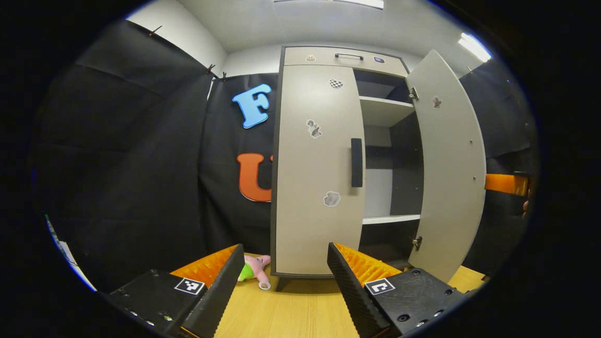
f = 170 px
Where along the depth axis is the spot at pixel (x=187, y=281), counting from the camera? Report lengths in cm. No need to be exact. 6
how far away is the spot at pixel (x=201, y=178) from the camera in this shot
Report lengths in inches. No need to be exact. 32
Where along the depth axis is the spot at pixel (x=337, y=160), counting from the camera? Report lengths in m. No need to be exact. 0.42
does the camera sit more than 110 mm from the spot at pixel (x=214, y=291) no
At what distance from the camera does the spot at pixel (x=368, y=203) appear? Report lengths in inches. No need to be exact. 27
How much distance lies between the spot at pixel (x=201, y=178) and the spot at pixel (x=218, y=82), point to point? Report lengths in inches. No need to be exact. 28
